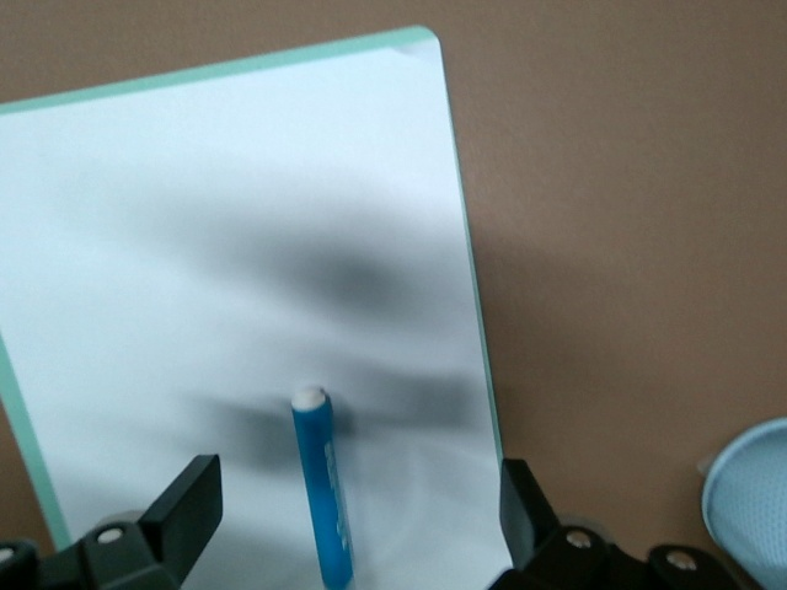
- how to center the jaws on the marker? left or right, up or down, how much
I need it in inches.
- Needs 0.9 inches to the left and 1.4 inches down to point at the marker.
- How far should the end effector advance along its axis to be level with the marker in inches?
- 1.9 inches ahead.
